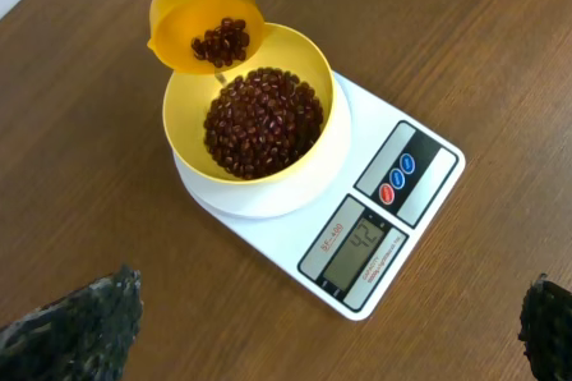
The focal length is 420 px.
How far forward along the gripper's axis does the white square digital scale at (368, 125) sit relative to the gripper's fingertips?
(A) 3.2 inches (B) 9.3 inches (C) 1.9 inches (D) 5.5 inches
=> B
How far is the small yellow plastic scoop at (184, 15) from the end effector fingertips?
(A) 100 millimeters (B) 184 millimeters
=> B
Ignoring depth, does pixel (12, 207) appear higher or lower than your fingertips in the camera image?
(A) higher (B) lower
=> A
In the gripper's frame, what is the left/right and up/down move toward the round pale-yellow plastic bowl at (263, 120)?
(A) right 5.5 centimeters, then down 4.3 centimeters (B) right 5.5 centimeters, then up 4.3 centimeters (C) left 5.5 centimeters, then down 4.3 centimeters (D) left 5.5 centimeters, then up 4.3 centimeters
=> C
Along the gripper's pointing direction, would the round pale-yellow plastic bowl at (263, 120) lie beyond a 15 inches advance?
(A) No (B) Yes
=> A
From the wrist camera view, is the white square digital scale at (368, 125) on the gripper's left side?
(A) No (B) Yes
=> A
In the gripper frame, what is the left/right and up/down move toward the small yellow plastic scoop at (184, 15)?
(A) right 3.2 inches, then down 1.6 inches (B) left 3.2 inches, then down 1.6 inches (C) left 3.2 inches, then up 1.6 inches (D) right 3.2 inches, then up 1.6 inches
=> C
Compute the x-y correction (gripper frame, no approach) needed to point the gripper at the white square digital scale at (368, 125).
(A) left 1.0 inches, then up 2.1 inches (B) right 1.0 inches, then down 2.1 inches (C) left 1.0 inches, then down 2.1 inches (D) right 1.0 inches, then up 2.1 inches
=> B
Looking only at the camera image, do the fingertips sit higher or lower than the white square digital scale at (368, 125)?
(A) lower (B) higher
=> A
